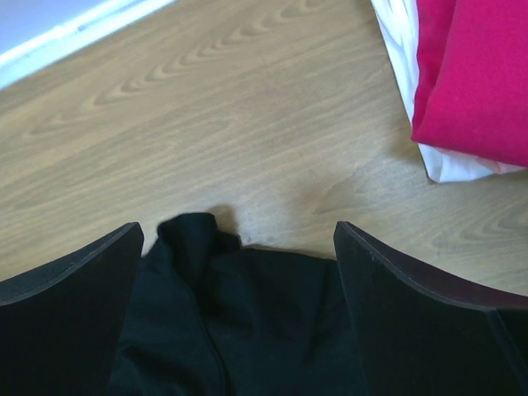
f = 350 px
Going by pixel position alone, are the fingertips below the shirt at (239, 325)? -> No.
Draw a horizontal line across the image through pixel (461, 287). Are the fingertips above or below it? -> In the image, the fingertips are above pixel (461, 287).
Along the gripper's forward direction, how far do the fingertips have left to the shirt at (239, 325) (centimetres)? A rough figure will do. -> 1 cm ahead.
